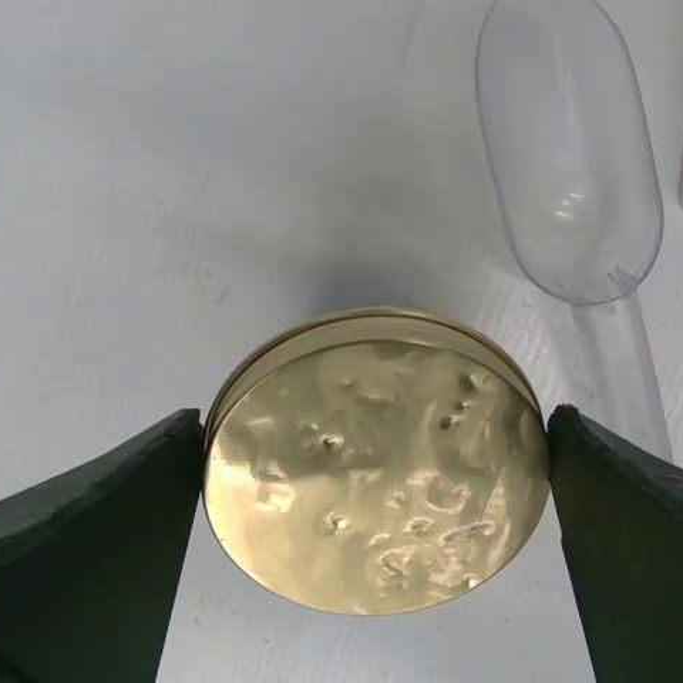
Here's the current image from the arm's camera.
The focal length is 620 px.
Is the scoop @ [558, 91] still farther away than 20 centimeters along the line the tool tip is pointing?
No
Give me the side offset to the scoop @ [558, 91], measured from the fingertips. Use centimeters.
7.8 centimeters to the right
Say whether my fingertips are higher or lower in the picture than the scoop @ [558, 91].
Lower
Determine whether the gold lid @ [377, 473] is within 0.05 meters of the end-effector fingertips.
Yes
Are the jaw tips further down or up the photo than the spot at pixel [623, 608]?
Up
